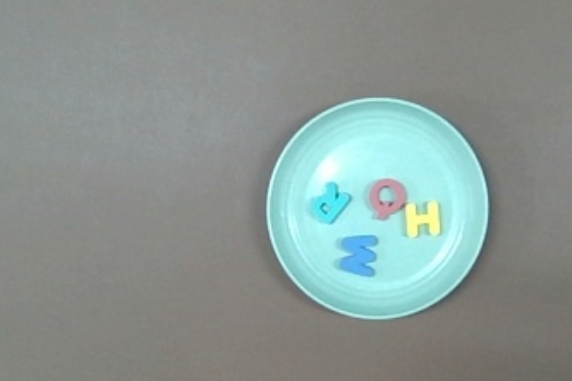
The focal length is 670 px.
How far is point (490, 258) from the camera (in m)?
0.630
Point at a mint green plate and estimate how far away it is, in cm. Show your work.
Pixel: (380, 133)
Endpoints: (265, 209), (488, 209)
Size in pixels = 488 - 265 = 223 px
Actual size ≈ 20.2 cm
Distance from the camera = focal length * actual size / size in pixels = 670 * 20.2 / 223 = 60.7 cm
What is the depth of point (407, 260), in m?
0.625
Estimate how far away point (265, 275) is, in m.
0.638
